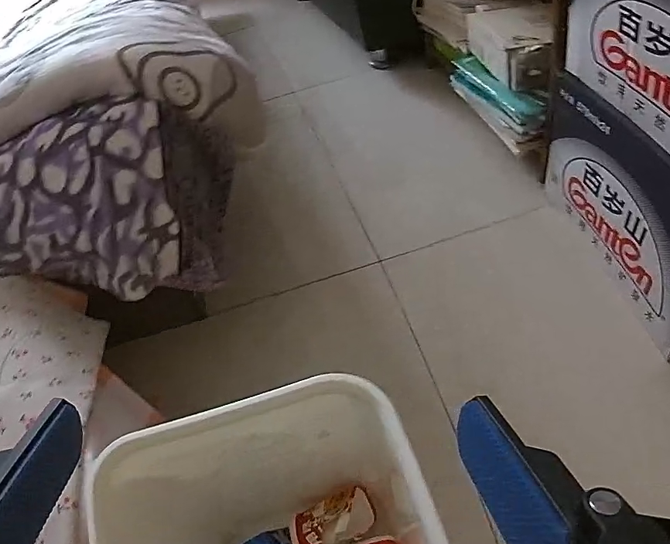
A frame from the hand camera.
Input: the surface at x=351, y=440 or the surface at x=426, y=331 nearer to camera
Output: surface at x=351, y=440
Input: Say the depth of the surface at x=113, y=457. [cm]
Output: 30.3
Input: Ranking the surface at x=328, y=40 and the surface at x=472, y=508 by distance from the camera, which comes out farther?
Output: surface at x=328, y=40
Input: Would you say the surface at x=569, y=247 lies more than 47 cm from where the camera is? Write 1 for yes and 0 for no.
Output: 1
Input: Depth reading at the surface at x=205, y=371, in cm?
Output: 64.8
